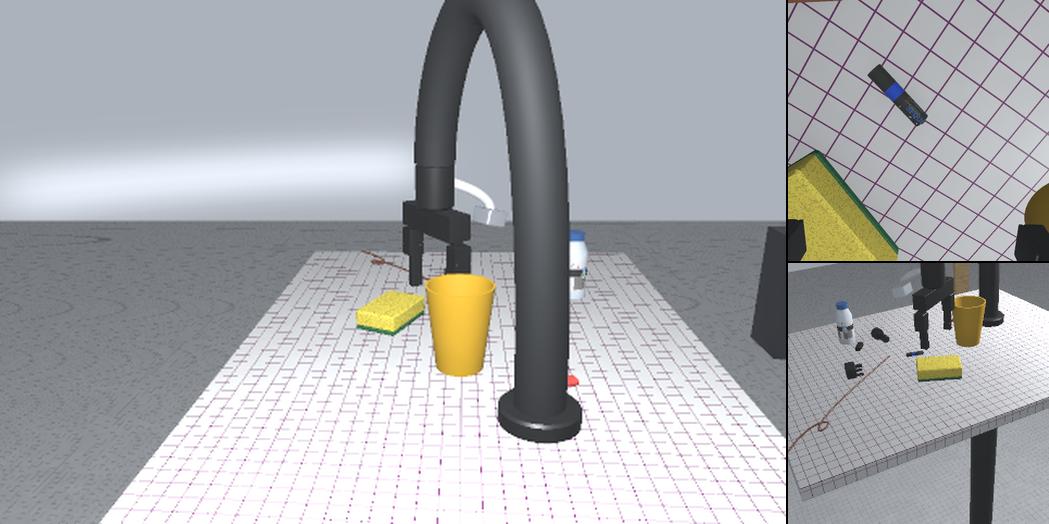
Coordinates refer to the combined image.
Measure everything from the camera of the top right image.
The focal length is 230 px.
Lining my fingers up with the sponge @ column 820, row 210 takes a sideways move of 56mm left.
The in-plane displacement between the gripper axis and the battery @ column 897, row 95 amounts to 10mm left and 63mm up.
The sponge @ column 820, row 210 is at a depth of 137mm.
